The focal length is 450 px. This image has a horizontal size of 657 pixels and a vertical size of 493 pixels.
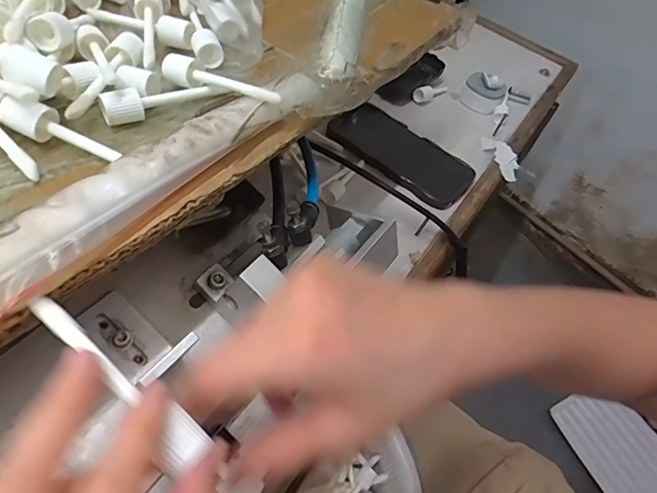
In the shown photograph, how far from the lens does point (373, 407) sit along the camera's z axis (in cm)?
17.4

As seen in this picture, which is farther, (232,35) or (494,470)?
(494,470)

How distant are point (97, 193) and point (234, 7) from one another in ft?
0.65

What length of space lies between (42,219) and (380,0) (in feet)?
1.06

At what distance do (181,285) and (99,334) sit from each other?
0.06 meters

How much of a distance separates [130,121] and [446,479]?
17.23 inches

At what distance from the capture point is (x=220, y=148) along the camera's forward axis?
24.4 centimetres

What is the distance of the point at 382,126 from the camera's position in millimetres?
522

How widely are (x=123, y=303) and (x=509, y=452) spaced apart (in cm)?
41.1

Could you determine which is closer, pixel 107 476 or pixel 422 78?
pixel 107 476

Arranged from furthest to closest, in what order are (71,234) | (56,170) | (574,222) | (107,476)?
(574,222), (56,170), (71,234), (107,476)

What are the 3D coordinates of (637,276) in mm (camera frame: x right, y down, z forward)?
(896, 87, 1304)

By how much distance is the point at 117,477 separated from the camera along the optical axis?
0.12m

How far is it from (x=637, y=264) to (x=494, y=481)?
1.13m

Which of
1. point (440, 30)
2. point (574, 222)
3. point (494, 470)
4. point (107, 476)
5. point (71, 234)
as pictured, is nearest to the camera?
point (107, 476)

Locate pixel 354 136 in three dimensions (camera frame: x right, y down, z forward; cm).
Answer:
(3.0, -12.4, 50.7)

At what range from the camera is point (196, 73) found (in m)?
0.28

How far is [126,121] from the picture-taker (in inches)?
10.29

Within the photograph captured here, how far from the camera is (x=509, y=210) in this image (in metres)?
1.55

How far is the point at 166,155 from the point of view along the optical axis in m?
0.23

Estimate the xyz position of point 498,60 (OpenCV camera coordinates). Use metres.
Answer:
(0.281, -0.308, 0.744)

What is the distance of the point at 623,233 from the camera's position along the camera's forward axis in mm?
1275

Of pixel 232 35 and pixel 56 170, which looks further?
pixel 232 35
